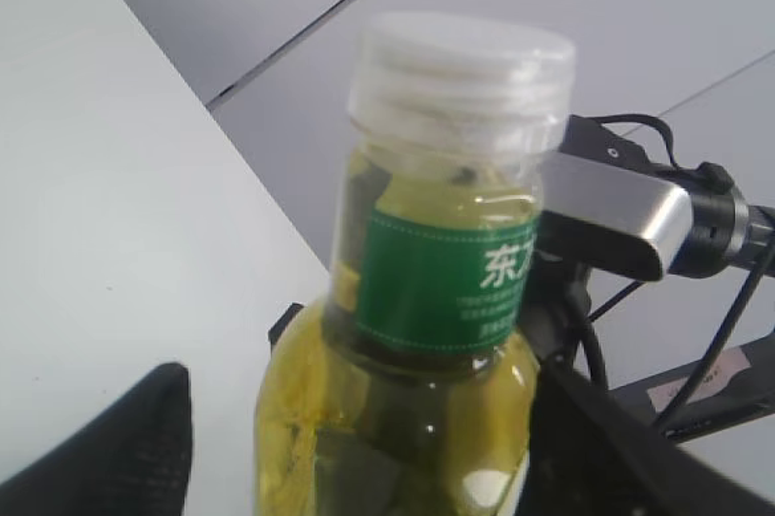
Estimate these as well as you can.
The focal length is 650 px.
| finger-to-bottle gap | 61 mm. |
